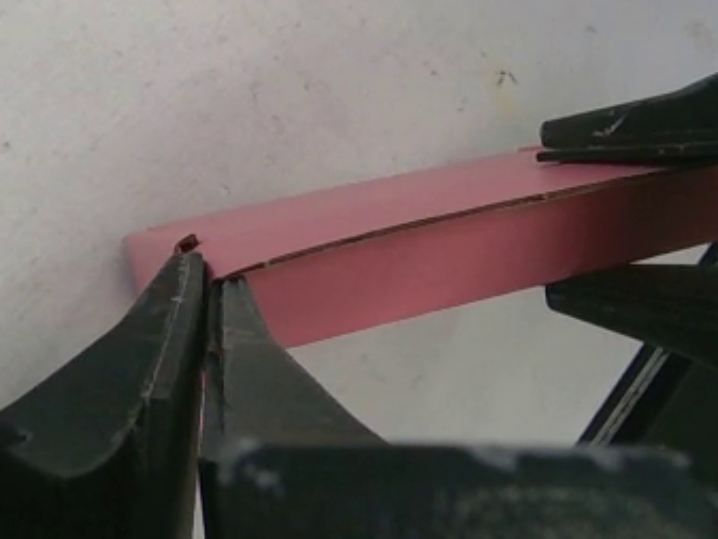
The surface at (557, 292) is at a depth of 19.1 centimeters.
The segment joining the surface at (491, 203) and the surface at (559, 22) has a length of 16.9 centimeters.
The depth of the surface at (359, 99) is 27.1 centimeters.
The z-distance from the camera to the surface at (491, 203) is 16.9 centimeters.
The estimated depth of the surface at (429, 192) from the camera is 18.0 centimeters.
